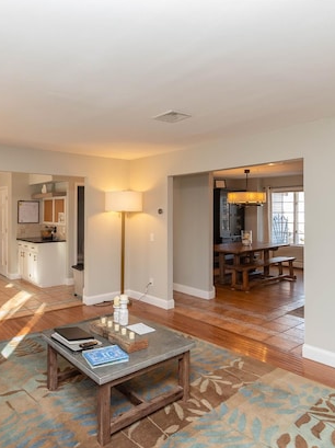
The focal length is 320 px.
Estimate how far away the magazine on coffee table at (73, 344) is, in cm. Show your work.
Endpoints: (50, 336), (101, 343)
Physical size ≈ 38.5 cm
Apparent size = √((101 - 50)² + (343 - 336)²) = 51 px
Depth = focal length · physical size / apparent size = 320 · 38.5 / 51 = 241.6 cm
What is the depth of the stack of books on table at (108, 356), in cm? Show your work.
Endpoints: (85, 360), (126, 352)
Physical size ≈ 29.3 cm
Apparent size = √((126 - 85)² + (360 - 352)²) = 42 px
Depth = focal length · physical size / apparent size = 320 · 29.3 / 42 = 223.2 cm
